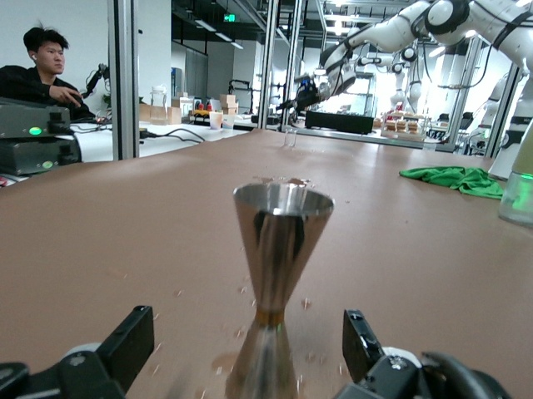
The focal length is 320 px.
(1) quick check: the jigger left or right of the tool tip
Reply in plain English.
Solution: The answer is right.
(2) Does the robot need to move its hand up or down, as its camera sees things, to point at the jigger? Reply in plain English.
Solution: I'd say up.
